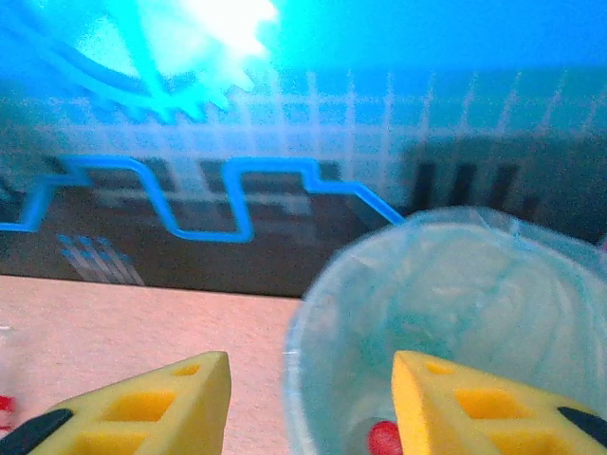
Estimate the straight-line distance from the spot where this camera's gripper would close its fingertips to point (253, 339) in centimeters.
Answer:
53.7

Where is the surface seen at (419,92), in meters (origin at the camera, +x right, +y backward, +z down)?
(0.110, -0.354, -0.133)

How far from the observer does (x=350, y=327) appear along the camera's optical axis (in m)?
0.342

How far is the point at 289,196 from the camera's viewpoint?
0.480 m

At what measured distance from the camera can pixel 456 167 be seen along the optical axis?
410 mm

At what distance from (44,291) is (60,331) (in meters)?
0.110

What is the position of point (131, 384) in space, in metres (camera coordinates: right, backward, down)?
(-0.034, -0.072, 0.030)

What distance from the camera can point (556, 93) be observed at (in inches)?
13.20

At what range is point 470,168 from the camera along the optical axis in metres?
0.408

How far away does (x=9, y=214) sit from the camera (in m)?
0.591

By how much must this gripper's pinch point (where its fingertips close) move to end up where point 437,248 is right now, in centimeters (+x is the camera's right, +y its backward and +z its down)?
(12.0, -24.7, -1.9)

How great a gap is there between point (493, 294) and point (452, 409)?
34.6 centimetres

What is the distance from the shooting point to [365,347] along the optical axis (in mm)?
385

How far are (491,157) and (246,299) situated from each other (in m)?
0.448

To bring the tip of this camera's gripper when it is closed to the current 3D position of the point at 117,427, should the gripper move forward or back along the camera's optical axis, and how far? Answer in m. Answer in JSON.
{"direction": "back", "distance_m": 0.035}

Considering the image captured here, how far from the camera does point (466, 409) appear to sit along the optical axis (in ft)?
0.232

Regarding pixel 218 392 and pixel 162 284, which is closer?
pixel 218 392

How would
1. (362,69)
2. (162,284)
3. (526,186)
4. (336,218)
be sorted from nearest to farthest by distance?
(362,69) < (526,186) < (336,218) < (162,284)

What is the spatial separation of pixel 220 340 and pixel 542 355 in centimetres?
45.1

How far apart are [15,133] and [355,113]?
42.5 cm

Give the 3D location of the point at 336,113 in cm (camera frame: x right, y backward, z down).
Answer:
(3.2, -38.4, -12.2)

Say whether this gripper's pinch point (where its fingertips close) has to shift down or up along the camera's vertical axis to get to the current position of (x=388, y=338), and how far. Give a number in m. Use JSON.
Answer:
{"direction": "down", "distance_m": 0.087}

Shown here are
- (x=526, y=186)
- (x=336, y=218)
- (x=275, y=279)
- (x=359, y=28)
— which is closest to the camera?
(x=359, y=28)

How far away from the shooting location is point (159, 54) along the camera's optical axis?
363 mm

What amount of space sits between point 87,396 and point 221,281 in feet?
1.939

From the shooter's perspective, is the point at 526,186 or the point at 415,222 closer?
the point at 415,222

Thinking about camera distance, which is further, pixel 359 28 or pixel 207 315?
pixel 207 315
